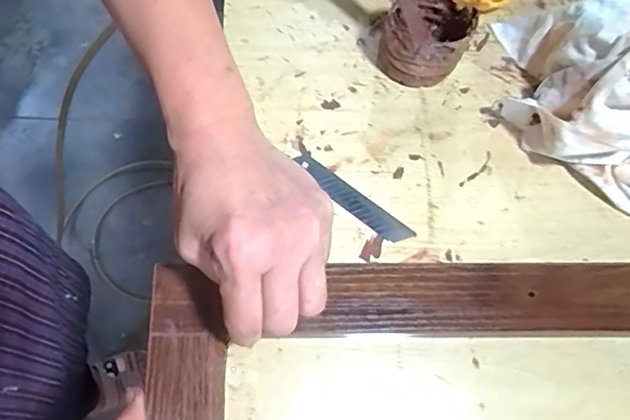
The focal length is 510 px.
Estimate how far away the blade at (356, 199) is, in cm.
36.6
